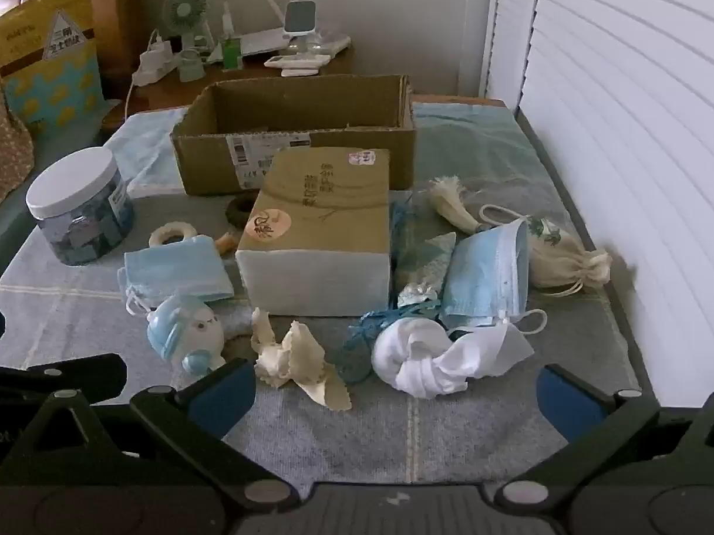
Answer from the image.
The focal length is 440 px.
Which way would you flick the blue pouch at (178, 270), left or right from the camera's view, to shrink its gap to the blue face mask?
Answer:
right
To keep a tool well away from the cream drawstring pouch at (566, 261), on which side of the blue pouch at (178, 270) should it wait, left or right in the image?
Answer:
left
